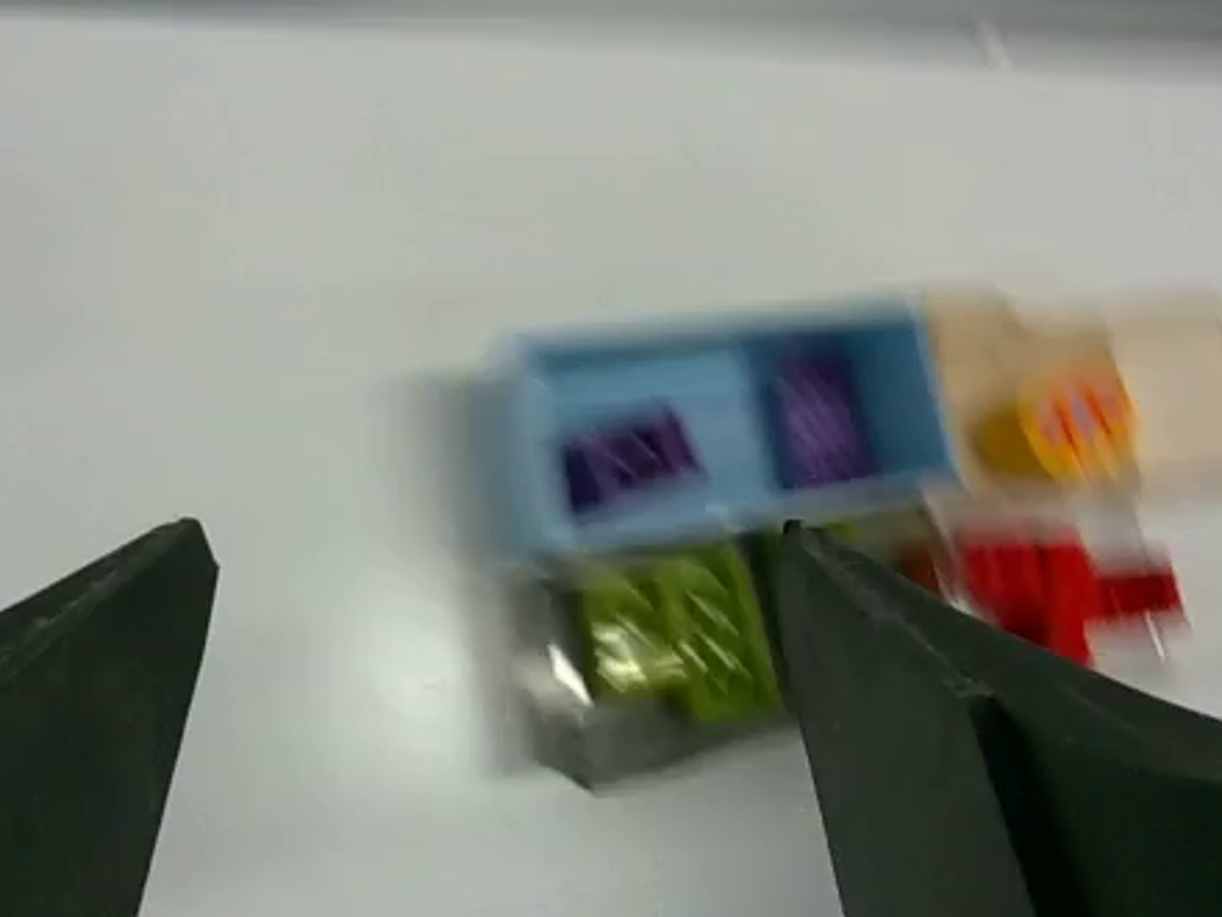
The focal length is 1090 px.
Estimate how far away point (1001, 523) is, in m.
0.469
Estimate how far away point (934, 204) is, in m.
0.544
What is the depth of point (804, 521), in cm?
41.6
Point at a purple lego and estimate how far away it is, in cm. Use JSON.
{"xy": [826, 451], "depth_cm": 46.4}
